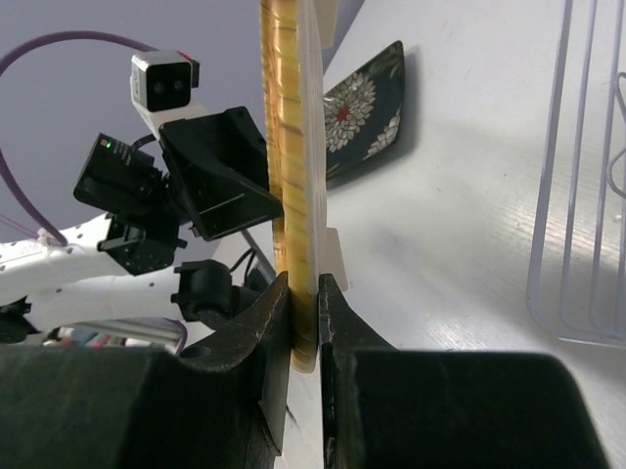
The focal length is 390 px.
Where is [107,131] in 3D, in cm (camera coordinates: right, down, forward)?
(-39.6, -18.7, 70.3)

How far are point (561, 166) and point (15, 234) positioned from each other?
870mm

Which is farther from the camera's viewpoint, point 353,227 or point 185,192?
point 353,227

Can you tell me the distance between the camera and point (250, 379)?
0.224 feet

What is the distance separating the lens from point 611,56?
1.104ft

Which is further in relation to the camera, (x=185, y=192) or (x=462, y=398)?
(x=185, y=192)

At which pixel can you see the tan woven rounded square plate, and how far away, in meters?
[289, 147], 0.116 meters

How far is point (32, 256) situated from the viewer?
436 millimetres

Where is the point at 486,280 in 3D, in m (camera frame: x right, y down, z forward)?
(0.155, 0.046, 0.359)

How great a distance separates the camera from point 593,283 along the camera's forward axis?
286mm

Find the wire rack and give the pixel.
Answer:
[587,195]

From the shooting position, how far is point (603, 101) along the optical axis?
330 millimetres

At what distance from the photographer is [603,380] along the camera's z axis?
10.46 inches

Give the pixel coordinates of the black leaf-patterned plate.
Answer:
(367, 107)

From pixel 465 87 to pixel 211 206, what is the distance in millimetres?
342

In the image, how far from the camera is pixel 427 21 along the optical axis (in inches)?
22.14

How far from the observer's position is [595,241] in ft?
0.961

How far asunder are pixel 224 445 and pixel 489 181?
15.38 inches

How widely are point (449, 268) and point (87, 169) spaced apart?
0.354 meters

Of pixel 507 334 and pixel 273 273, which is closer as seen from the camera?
pixel 507 334
